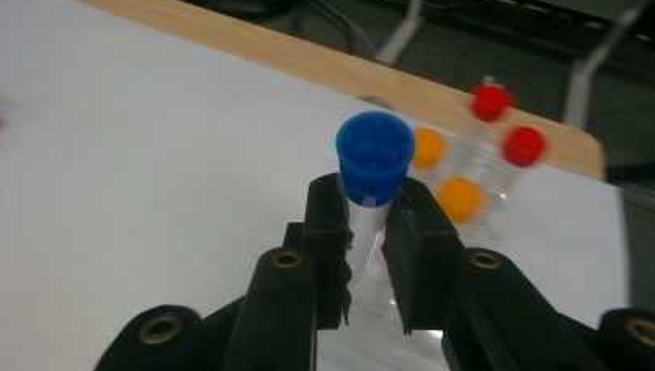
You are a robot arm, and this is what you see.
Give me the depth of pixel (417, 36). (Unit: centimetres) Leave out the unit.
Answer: 158.6
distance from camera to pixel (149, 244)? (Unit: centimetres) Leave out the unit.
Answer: 26.8
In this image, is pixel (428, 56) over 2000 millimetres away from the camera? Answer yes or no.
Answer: no
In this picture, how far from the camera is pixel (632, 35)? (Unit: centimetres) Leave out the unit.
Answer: 165.6
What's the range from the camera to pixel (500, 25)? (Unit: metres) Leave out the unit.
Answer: 1.689
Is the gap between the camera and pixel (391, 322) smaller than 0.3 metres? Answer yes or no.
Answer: yes
